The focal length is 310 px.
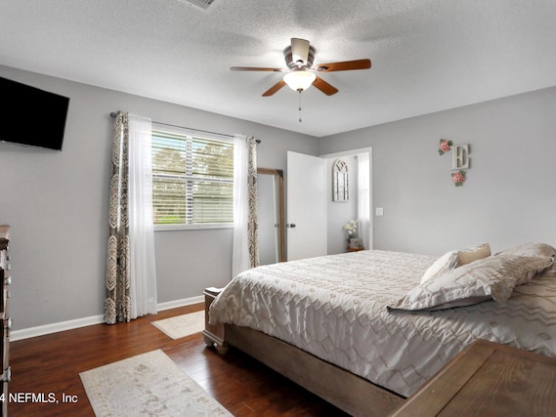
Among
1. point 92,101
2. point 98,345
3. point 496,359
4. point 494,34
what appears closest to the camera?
point 496,359

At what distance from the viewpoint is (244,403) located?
1878 millimetres

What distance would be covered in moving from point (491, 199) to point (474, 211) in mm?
221

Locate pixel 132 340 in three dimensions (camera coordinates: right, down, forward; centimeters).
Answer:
(-132, 120, 284)

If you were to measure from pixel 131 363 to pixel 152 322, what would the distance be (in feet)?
3.10

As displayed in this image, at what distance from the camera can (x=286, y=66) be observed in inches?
111

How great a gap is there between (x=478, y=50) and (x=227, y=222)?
3.32 m

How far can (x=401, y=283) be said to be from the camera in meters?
2.03

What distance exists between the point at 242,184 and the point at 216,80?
1502 mm

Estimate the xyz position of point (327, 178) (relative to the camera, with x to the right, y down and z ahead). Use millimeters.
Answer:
(920, -560, 5718)

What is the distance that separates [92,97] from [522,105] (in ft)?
15.2

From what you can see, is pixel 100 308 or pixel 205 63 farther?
pixel 100 308

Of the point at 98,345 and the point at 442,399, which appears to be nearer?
the point at 442,399

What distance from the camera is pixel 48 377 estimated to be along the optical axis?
7.27 ft

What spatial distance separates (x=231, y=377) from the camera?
2.18 m

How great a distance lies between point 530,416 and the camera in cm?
56

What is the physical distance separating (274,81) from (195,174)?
1.61 meters

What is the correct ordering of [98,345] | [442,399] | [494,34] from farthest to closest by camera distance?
[98,345] → [494,34] → [442,399]

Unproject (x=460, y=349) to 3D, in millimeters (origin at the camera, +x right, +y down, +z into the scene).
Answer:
(738, 568, 1246)

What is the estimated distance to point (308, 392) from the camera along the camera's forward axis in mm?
2004

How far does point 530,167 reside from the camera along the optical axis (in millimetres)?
3351

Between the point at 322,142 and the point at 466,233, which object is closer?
the point at 466,233

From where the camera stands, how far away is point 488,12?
2.04m
